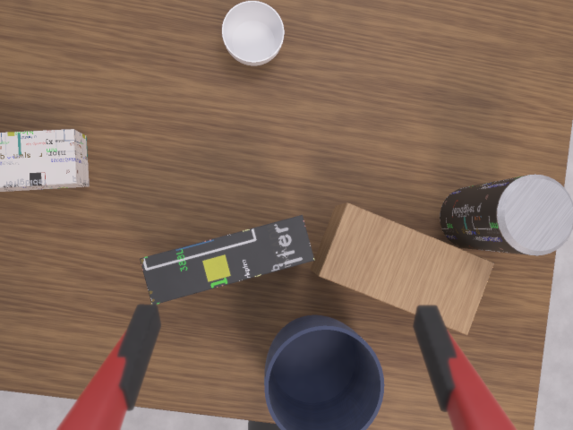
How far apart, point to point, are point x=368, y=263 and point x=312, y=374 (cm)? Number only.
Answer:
13.8
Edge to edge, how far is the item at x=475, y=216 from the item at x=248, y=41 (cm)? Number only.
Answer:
23.1
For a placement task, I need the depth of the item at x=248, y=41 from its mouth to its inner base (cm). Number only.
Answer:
2.5
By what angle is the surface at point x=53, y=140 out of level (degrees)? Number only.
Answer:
0
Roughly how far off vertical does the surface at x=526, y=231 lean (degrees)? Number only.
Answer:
90
